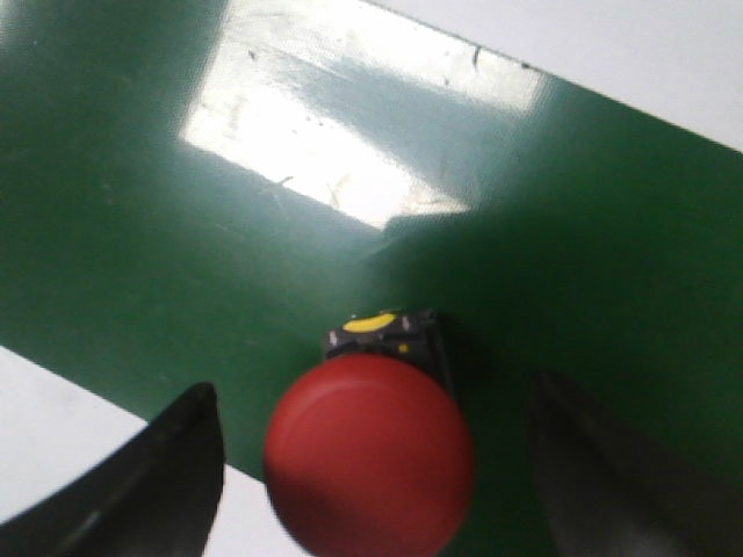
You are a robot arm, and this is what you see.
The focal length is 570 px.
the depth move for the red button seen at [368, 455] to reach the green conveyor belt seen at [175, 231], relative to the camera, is farther
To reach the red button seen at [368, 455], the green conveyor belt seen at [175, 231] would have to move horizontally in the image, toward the right.
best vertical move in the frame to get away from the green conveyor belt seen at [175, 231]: down
